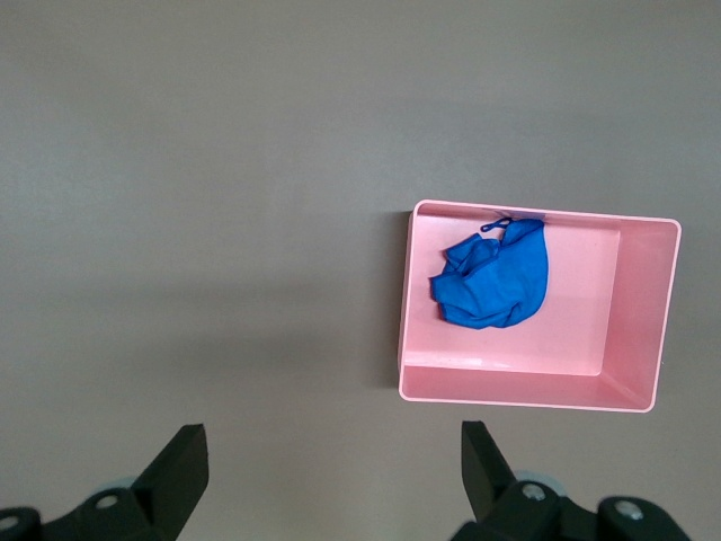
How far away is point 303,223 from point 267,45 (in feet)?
0.78

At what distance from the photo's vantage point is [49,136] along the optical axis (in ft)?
1.89

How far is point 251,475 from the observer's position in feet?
2.12

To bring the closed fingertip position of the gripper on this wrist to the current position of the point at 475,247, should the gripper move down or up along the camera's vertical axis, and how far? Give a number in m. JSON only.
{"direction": "up", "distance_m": 0.094}

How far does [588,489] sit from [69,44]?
97.1 centimetres

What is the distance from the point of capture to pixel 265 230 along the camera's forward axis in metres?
0.60

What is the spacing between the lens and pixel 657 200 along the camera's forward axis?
612 mm

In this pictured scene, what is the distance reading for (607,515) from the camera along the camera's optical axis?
0.10 meters

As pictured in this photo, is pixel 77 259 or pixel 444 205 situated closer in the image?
pixel 444 205

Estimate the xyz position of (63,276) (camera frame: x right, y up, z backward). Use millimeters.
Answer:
(-416, -6, -600)

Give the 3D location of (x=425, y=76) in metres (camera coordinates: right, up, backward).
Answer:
(0.084, 0.263, -0.582)

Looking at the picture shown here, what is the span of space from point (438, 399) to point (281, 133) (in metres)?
0.40

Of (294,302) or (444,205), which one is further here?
(294,302)

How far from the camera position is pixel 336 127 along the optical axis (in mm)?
587

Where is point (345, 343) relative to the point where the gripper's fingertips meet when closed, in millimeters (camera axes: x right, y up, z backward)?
(-15, -42, -460)

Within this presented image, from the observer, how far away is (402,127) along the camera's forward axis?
0.59 metres

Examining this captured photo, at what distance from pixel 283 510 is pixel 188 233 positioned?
0.43 m

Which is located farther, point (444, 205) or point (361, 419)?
point (361, 419)

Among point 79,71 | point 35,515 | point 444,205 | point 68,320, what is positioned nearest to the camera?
point 35,515

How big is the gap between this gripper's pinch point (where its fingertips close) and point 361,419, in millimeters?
501

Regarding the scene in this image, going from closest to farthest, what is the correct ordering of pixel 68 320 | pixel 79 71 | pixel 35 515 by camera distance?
pixel 35 515
pixel 79 71
pixel 68 320

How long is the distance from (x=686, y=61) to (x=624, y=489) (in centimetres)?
62.9

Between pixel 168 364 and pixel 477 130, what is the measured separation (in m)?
0.54

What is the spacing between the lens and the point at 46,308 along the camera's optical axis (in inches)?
23.81

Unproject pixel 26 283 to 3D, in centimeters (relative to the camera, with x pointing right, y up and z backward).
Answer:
(-46.8, -1.6, -60.0)

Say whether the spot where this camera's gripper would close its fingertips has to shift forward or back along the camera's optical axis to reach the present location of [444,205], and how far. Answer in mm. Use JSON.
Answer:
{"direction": "forward", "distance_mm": 360}

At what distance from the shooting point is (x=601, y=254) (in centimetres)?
61.8
